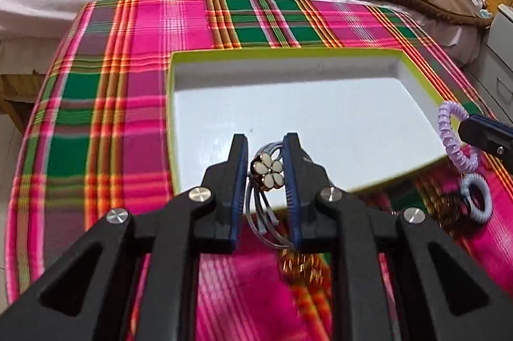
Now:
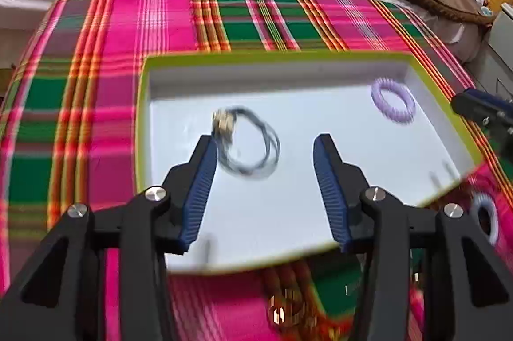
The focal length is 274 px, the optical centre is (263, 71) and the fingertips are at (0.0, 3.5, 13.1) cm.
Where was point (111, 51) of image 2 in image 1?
[138, 51]
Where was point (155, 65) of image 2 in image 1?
[180, 60]
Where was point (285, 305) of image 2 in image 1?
[293, 257]
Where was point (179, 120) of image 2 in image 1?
[202, 106]
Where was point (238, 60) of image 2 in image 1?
[251, 55]
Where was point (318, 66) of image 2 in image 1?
[319, 61]
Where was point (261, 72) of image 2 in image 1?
[270, 66]
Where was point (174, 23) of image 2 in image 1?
[192, 28]
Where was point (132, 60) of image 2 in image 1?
[158, 58]
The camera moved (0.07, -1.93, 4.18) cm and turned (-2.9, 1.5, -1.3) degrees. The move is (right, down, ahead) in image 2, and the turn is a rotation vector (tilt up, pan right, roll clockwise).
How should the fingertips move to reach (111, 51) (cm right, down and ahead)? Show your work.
Same point in image 1: (138, 51)
Lens distortion: too large to triangulate
Estimated depth ≈ 23.0 cm
Right of the camera ≈ -14.4 cm
Down from the camera ≈ -1.9 cm
From the fingertips = (right, down, depth) − fingertips = (-14.4, -1.9, 23.0) − (0.0, 3.5, 13.1) = (-14.4, -5.4, 9.9) cm
Between the fingers? no
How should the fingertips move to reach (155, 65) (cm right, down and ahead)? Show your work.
Same point in image 1: (180, 60)
Lens distortion: small
Without the rotation = (180, 60) rotated by (2.9, -1.5, 1.3) degrees = (172, 44)
Disparity in y = 44 − 65 = -21 px
Pixels from centre = 44 − 71 = -27 px
Depth = (focal length × move down − pixels from centre × move ahead) / disparity = (274 × (-1.93) − (-27) × 4.18) / (-21) = (-528.82 − (-112.86)) / (-21) = -415.96 / (-21) = 19.8 cm
Right of the camera ≈ -8.3 cm
Down from the camera ≈ -0.4 cm
From the fingertips = (right, down, depth) − fingertips = (-8.3, -0.4, 19.8) − (0.0, 3.5, 13.1) = (-8.3, -3.9, 6.7) cm
Between the fingers? no
